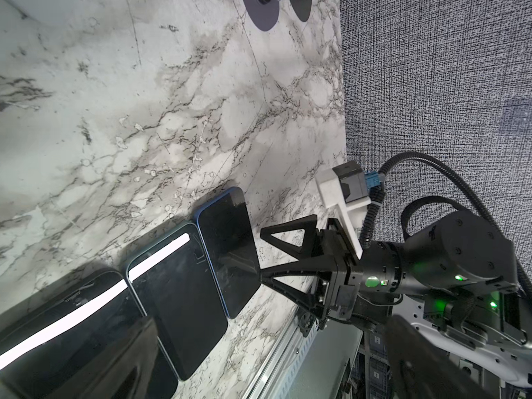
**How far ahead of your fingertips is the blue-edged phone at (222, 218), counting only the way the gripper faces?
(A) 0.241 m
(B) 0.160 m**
B

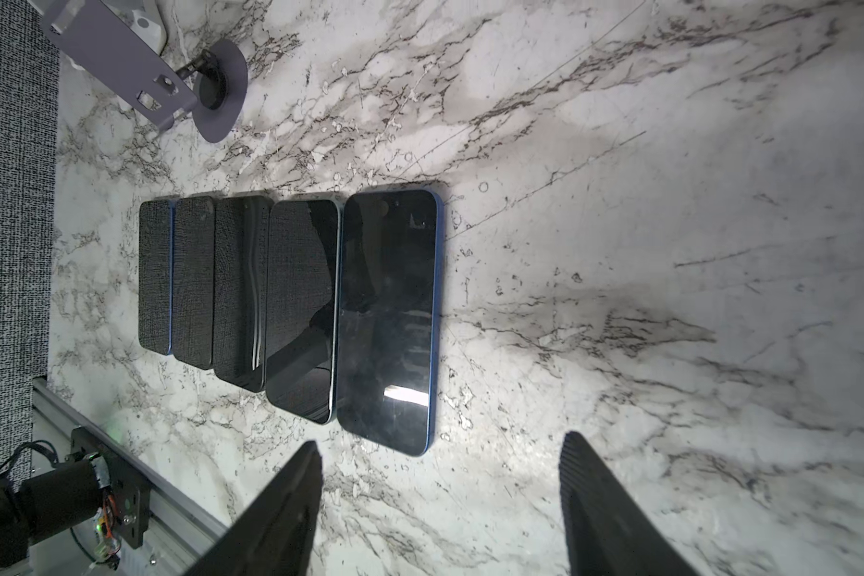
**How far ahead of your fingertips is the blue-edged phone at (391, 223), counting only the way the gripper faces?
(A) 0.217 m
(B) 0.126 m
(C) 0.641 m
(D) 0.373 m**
B

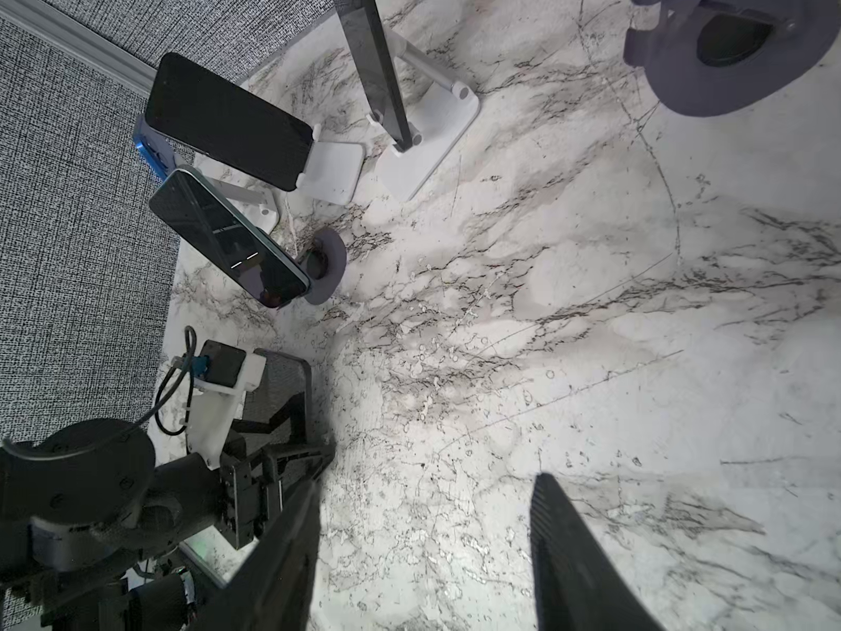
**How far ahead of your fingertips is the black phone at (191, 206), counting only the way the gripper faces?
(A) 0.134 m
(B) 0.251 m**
B

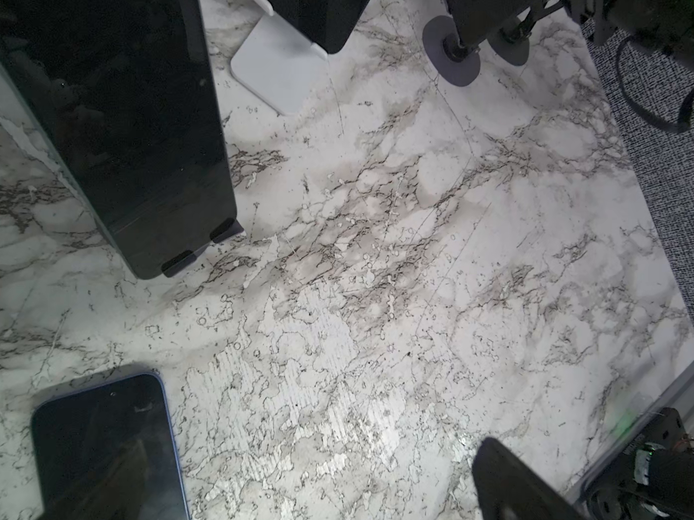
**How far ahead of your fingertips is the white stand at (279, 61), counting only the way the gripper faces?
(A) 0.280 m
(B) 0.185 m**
A

